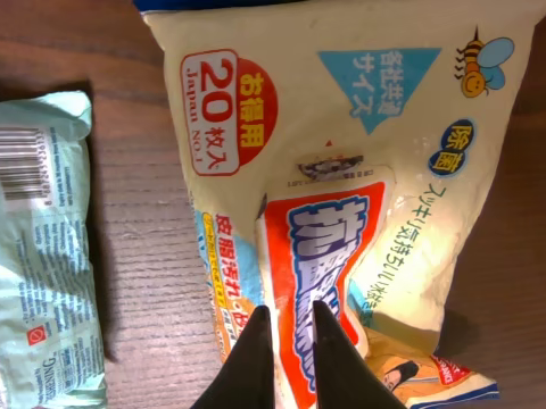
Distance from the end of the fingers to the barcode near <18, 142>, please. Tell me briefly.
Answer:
It measures 0.103 m.
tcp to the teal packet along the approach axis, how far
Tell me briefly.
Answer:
About 0.014 m.
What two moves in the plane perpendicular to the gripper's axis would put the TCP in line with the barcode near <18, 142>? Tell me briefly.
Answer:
You'd move 0.085 m to the left and 0.040 m up.
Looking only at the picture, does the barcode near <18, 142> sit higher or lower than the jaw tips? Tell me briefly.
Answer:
In the picture, the barcode near <18, 142> appears higher than the jaw tips.
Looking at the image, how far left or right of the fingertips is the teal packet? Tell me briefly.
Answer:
About 0.085 m to the left, I think.
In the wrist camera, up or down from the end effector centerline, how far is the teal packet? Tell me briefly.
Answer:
0.019 m down.
